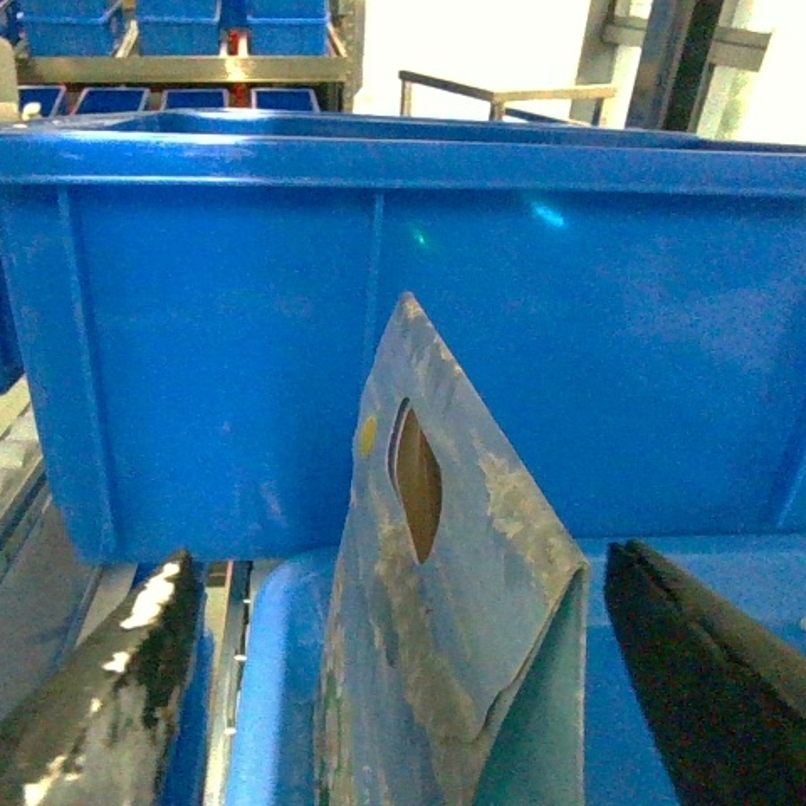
Lateral shift needed to align the end effector with the upright flower gift bag at (442, 573) in meters?
Answer:
0.008 m to the right
Distance the end effector must still advance to draw even with the upright flower gift bag at (442, 573) in meters?
Answer:
0.012 m
Would the jaws have to travel up or down in the wrist-cam image to be aimed directly at the upright flower gift bag at (442, 573)?
Answer:
Down
